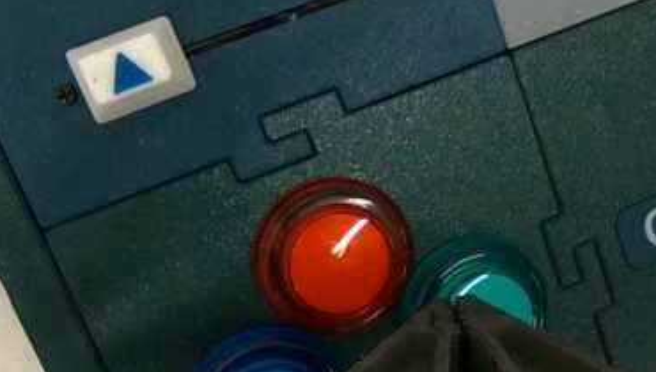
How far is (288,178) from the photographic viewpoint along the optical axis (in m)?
0.155

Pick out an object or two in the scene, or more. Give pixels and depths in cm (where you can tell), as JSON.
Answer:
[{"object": "red button", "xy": [334, 259], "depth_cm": 15.0}, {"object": "green button", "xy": [474, 280]}]

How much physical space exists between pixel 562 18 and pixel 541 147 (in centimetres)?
2.8

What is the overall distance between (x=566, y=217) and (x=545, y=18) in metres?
0.043

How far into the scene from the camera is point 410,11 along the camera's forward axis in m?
0.154

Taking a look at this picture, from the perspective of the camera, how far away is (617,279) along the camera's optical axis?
0.553ft

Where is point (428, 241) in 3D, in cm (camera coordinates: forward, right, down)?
(16.1, 2.1, 1.2)

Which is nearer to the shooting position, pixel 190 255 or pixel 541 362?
pixel 541 362

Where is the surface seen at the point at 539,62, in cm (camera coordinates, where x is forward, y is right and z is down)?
(16.0, 4.5, -2.6)

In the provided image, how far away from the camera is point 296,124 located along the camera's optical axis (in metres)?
0.154

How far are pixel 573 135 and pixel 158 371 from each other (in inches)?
3.90

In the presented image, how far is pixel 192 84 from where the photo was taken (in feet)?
0.473

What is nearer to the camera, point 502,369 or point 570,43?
point 502,369

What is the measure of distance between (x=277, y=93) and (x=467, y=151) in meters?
0.041

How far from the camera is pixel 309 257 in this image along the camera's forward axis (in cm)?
14.9

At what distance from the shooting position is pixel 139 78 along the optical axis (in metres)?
0.134

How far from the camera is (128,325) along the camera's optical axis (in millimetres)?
153

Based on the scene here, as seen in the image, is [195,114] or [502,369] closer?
[502,369]
